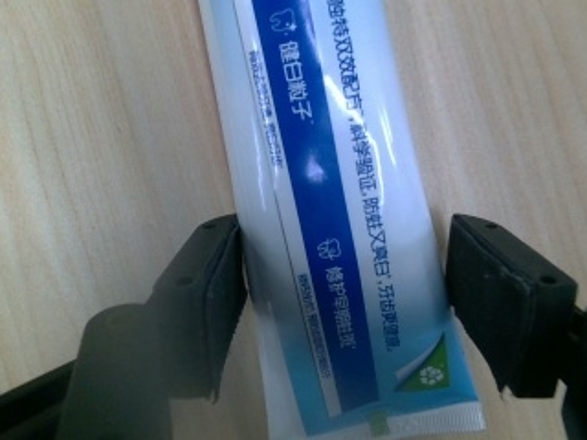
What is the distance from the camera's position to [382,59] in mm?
72

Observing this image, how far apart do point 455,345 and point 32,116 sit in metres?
0.121

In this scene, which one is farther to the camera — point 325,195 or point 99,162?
point 99,162

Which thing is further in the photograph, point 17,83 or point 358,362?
point 17,83

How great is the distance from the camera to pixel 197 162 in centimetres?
11.0

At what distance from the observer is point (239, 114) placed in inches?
2.94

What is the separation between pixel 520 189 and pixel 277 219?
0.252 ft

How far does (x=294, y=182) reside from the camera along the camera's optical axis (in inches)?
2.93

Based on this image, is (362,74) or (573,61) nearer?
(362,74)

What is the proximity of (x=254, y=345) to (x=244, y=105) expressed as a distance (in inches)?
2.70

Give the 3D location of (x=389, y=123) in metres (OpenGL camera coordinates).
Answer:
(0.018, 0.018, -0.074)

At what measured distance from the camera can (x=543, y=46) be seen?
107 millimetres

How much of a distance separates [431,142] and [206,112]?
63 millimetres

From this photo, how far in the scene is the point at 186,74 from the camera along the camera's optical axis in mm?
107

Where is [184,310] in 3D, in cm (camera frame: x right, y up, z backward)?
(-1.8, -1.5, -6.5)

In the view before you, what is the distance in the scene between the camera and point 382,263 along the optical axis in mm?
78

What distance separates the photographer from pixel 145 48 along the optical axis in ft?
0.349

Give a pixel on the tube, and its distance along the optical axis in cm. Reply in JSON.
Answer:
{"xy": [334, 184], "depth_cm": 7.4}
